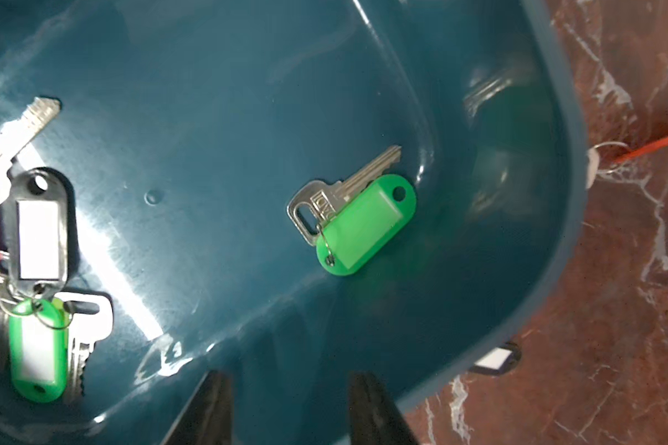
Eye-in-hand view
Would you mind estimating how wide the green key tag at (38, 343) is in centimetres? 2.3 centimeters wide.
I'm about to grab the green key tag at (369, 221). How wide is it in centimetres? I'd estimate 2.2 centimeters.
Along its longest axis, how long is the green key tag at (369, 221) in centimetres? Best guess, 4.9 centimeters.
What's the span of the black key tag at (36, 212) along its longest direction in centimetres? Somewhere around 5.0 centimeters.
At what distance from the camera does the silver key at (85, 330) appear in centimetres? I'd say 15.8 centimeters.
